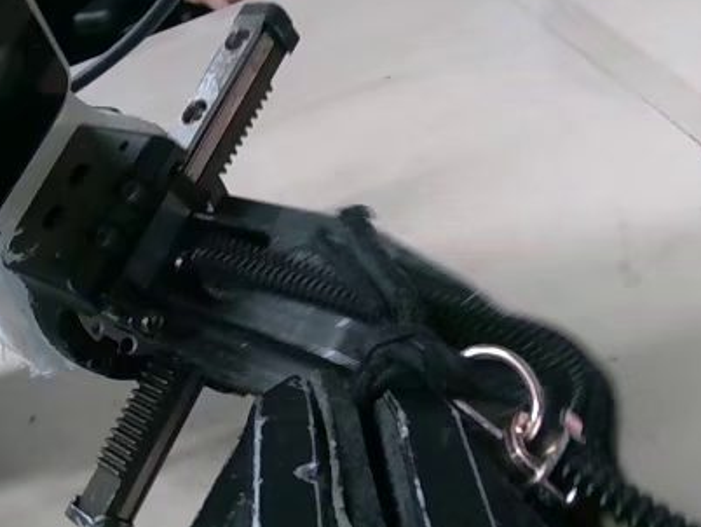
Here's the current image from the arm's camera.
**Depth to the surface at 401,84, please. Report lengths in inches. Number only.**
15.5

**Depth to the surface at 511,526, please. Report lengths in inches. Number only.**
2.5

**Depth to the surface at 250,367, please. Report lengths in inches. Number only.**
4.9

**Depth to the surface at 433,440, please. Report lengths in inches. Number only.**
2.9

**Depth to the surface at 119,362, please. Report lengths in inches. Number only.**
6.0

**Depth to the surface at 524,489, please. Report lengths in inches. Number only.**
3.4

